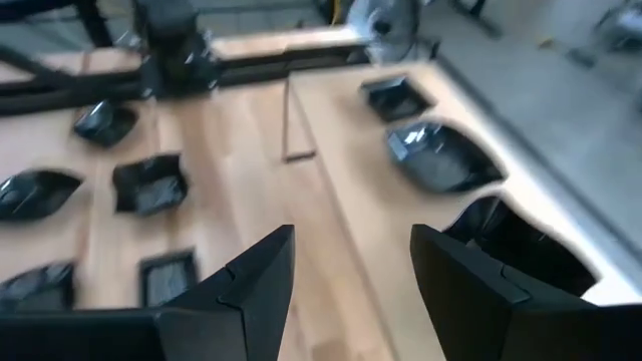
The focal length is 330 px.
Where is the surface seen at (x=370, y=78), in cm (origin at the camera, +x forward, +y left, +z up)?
(39.9, -5.4, 12.5)

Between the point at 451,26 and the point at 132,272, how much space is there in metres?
3.087

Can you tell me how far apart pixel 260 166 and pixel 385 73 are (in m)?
0.224

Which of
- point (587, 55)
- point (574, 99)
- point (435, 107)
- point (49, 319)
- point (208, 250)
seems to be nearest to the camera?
point (49, 319)

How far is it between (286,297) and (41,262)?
1.409 ft

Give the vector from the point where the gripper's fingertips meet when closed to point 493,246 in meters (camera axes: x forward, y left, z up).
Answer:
(0.138, -0.116, -0.032)

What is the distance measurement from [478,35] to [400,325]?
10.082 feet

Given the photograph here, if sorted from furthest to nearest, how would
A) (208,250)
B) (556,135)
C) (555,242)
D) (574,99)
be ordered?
1. (574,99)
2. (556,135)
3. (208,250)
4. (555,242)

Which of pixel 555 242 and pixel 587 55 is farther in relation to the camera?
pixel 587 55

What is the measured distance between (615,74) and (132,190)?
10.853 ft

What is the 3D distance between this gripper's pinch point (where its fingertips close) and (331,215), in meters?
0.340

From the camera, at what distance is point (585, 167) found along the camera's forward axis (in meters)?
1.795

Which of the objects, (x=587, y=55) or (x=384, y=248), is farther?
(x=587, y=55)

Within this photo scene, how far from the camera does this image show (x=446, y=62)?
7.883 ft

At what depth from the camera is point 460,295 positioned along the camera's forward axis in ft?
0.244

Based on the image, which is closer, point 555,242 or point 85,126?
point 555,242

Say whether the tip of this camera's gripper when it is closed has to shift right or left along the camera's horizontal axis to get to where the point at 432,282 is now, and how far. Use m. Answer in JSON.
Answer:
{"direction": "right", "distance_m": 0.018}

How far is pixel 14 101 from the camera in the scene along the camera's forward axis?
20.21 inches

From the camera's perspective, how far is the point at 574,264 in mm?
216

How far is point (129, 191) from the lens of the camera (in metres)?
0.416

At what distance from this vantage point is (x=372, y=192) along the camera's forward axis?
0.939 ft

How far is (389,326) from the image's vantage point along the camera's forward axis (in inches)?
8.50

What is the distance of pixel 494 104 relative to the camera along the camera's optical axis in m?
2.111

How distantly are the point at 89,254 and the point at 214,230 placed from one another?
0.471 feet

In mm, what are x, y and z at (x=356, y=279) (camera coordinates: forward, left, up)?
(392, -36, -119)

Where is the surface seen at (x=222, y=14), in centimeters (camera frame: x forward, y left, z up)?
(255.8, 83.1, 131.6)

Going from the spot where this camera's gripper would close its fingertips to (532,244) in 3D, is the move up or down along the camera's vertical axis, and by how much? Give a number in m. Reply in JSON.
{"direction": "down", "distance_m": 0.028}
